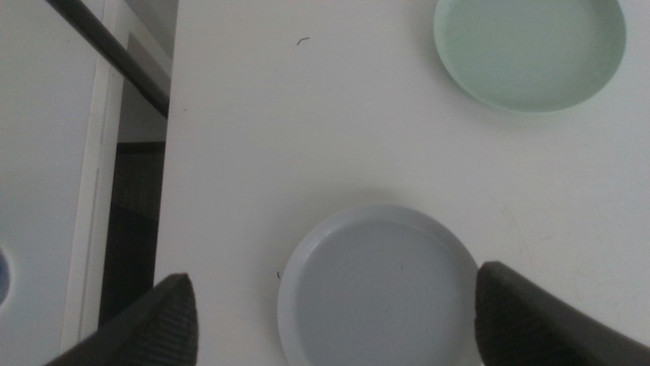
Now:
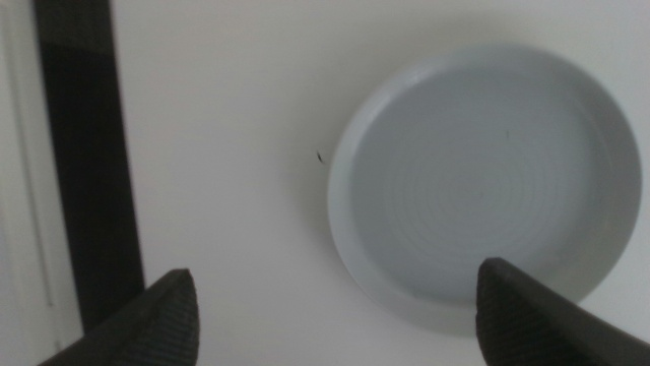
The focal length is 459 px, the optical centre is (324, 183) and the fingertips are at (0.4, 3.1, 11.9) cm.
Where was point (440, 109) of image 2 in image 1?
[356, 245]
